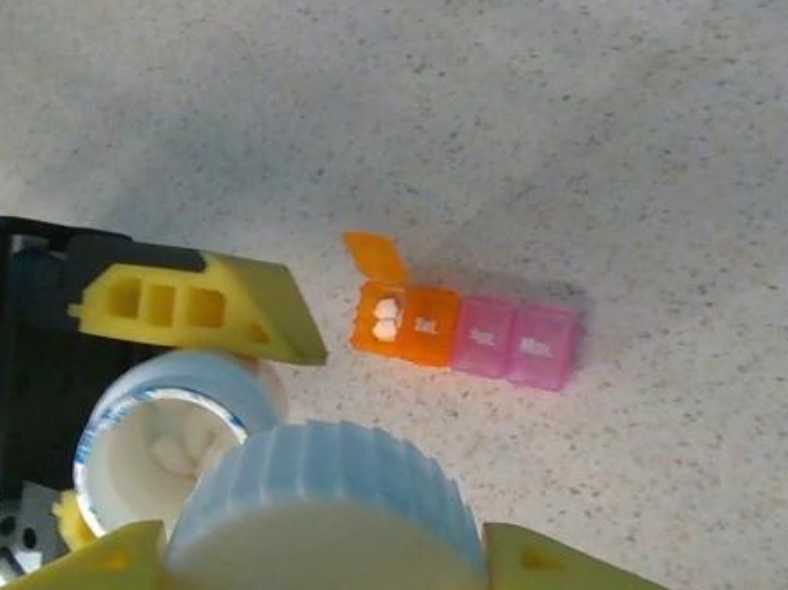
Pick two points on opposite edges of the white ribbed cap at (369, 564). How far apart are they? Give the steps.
Physical size ≈ 3.6 cm
Edge pixels: (165, 564), (486, 564)
Apparent size = 486 - 165 = 321 px
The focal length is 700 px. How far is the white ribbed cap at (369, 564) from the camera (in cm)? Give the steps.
Distance from the camera = focal length × physical size / apparent size = 700 × 3.6 / 321 = 7.9 cm
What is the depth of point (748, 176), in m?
0.323
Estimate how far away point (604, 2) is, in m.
0.365
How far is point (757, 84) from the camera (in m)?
0.326
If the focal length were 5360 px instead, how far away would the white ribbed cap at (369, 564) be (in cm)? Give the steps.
Distance from the camera = focal length × physical size / apparent size = 5360 × 3.6 / 321 = 60.1 cm
